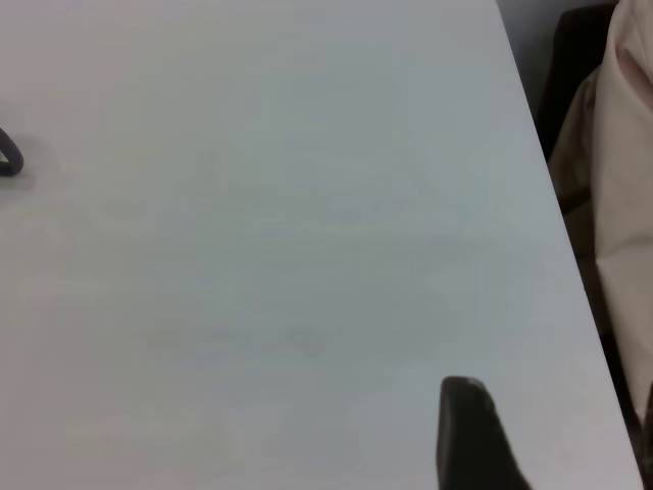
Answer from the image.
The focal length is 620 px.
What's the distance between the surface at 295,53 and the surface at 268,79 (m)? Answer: 0.048 m.
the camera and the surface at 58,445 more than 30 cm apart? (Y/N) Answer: Y.
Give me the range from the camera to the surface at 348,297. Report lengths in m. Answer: 0.522 m.
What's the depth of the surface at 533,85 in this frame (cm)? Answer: 98.6 cm.
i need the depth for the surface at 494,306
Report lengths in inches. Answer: 20.6 in.
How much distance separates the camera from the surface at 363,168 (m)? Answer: 0.595 m.
